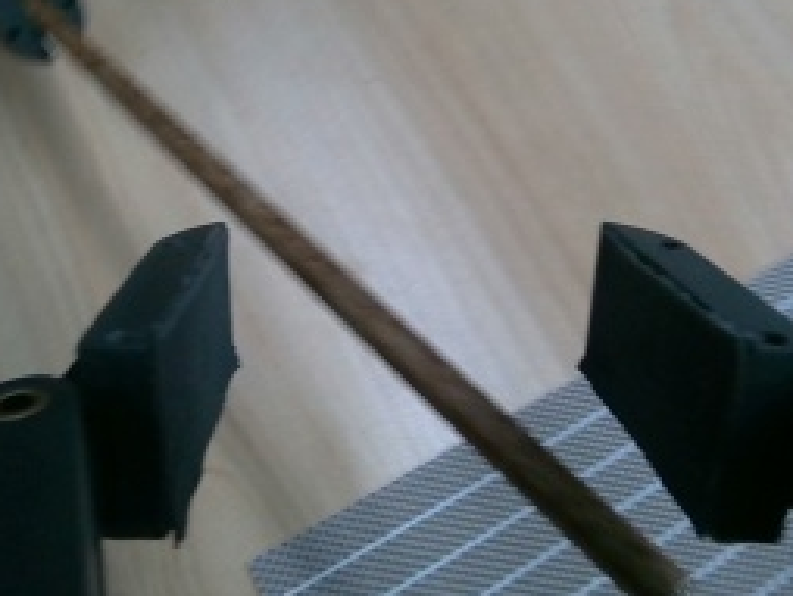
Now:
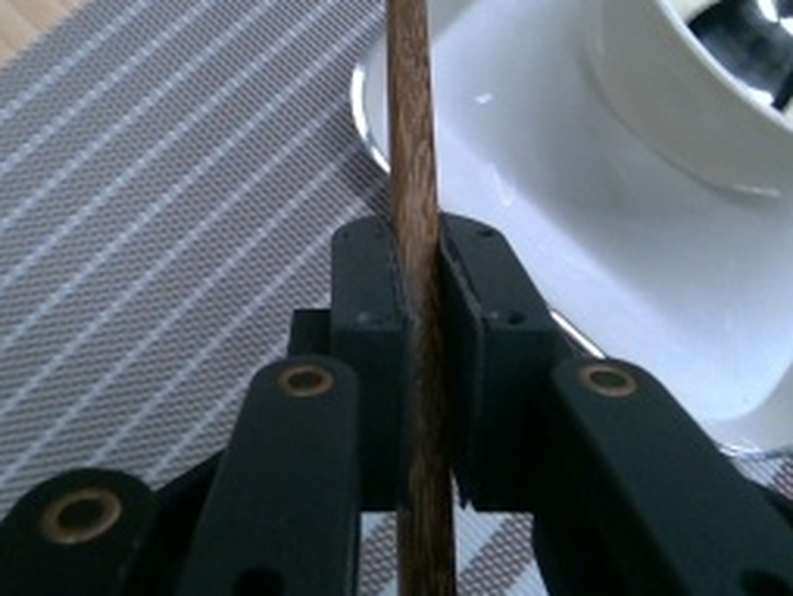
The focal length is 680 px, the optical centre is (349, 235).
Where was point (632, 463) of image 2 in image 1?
on the gripper
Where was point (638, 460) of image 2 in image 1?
on the gripper
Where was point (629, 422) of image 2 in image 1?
on the gripper
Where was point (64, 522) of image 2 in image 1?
on the gripper
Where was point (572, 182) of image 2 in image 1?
out of view
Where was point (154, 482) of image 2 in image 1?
out of view
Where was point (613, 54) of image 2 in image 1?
out of view
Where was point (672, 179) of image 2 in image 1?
out of view
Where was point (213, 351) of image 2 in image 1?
out of view
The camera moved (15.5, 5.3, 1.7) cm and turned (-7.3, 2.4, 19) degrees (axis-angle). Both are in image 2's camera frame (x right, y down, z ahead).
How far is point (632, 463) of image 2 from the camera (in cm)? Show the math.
Match in image 1: it moves with the camera, so can't triangulate
Estimated depth ≈ 6.0 cm
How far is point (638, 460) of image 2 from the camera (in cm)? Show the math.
Match in image 1: it moves with the camera, so can't triangulate
Estimated depth ≈ 6.0 cm
